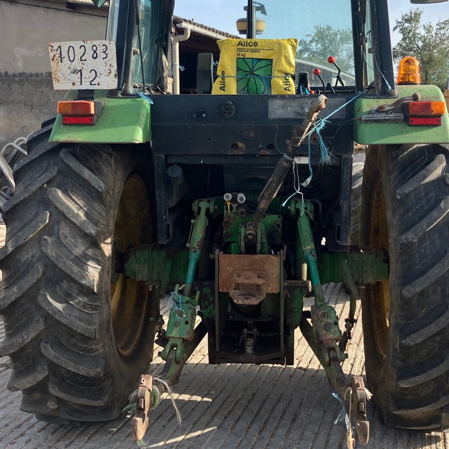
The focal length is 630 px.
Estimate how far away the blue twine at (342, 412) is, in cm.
272.4
